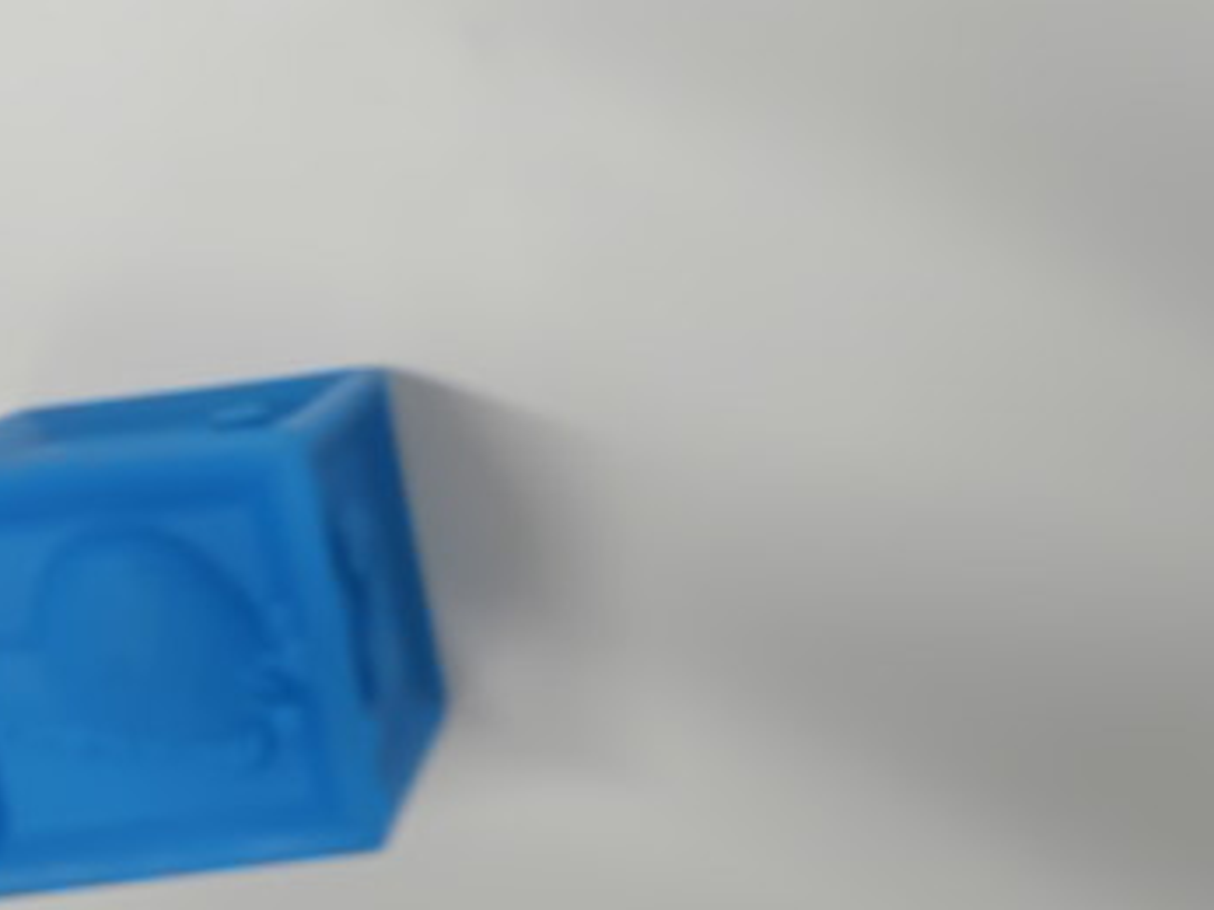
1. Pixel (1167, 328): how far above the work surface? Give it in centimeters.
Its height is 0.0cm.
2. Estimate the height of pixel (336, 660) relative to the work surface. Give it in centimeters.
It's 5.1cm up.
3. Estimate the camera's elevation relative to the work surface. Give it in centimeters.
The camera is at 25.4cm.
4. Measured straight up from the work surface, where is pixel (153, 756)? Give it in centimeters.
It's 5.1cm up.
